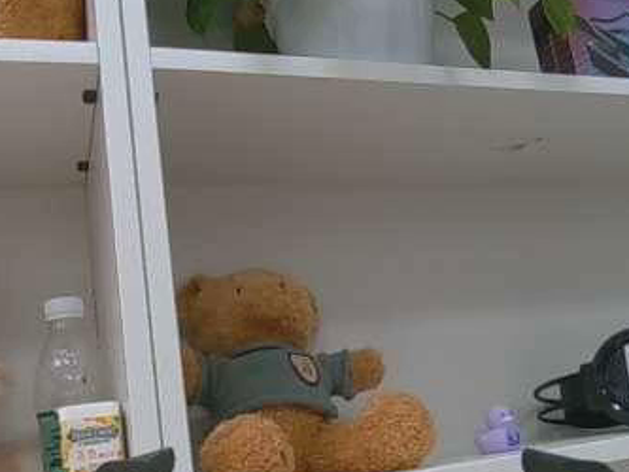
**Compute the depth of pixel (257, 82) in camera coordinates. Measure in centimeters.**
Estimated at 62.2 centimeters.

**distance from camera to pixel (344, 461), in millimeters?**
About 602 millimeters.

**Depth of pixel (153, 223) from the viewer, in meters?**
Looks like 0.541 meters.

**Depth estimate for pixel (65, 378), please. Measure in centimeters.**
Looks like 59.1 centimeters.

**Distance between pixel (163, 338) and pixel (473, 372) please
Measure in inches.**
Around 18.1 inches, point to point.

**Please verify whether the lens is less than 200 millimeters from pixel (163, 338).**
no

